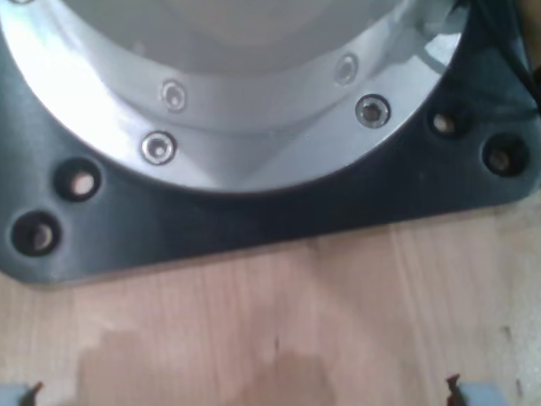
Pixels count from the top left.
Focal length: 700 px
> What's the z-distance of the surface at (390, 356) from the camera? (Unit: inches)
Approximately 7.0in.
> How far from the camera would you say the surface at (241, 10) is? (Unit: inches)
Approximately 4.5in.
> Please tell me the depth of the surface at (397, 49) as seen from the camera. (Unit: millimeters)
Approximately 172mm.
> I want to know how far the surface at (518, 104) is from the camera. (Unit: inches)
Approximately 7.2in.
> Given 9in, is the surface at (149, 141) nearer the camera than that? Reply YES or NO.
YES.
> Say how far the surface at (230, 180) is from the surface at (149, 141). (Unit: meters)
Approximately 0.022m.
